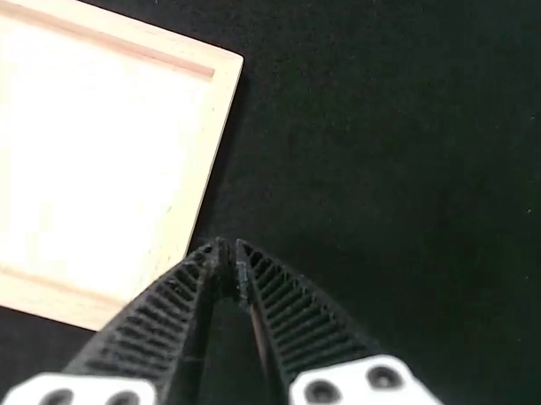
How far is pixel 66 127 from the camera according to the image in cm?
15.8

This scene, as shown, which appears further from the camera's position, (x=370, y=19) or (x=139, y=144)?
(x=370, y=19)

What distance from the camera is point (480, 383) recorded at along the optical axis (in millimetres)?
170

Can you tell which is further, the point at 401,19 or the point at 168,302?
the point at 401,19

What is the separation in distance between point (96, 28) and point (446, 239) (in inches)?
6.79

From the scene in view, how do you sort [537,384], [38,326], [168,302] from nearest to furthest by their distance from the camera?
[168,302], [38,326], [537,384]

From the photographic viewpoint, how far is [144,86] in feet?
0.544

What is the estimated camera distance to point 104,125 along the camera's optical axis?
0.526 ft

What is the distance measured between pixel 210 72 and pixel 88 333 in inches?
4.46

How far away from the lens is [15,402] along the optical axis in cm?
7.0

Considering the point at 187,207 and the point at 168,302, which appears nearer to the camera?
the point at 168,302

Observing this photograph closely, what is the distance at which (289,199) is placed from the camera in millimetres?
169

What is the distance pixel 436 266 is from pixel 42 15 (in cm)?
19.4

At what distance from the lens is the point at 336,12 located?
7.43 inches

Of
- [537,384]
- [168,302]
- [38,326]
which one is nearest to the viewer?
[168,302]

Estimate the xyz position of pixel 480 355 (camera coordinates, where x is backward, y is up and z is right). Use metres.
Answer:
(-0.172, -0.064, 0.088)

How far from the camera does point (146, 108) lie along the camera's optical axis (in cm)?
16.4

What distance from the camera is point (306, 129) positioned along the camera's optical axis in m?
0.176

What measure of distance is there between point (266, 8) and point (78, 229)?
125 millimetres

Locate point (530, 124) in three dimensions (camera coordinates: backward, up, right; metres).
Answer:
(-0.197, 0.038, 0.125)

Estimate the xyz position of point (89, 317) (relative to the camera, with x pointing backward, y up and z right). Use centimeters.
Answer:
(-14.5, -4.2, -6.5)

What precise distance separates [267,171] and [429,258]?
0.079 metres
